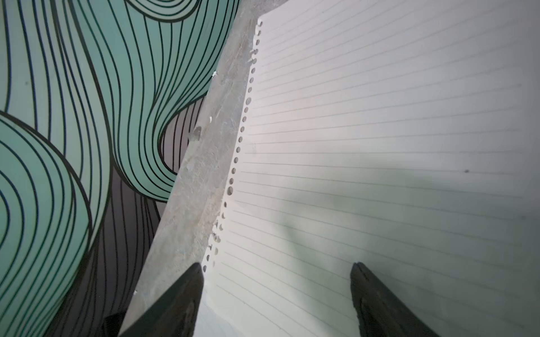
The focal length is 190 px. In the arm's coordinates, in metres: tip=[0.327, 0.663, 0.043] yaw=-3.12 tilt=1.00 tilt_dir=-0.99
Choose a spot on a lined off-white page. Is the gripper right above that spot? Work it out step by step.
Lined off-white page: pixel (385, 159)
Going straight down, the gripper lands at: (306, 268)
Gap right in the image ≈ 0.051 m
Gap up in the image ≈ 0.054 m
Image right, in the arm's axes = (cos(yaw), sin(yaw)) = (cos(-3.12), sin(-3.12)) = (-1.000, -0.022)
Image up, in the arm's axes = (-sin(yaw), cos(yaw)) = (0.022, -1.000)
Move = gap right · image right + gap up · image up = 0.051 · (-1.000, -0.022) + 0.054 · (0.022, -1.000) = (-0.050, -0.055) m
Goal = tip + move = (0.327, 0.663) + (-0.050, -0.055) = (0.277, 0.608) m
Length of the move = √((-0.050)² + (-0.055)²) = 0.074 m
Lined up (within 0.02 m)? 0.074 ≥ 0.02, so no
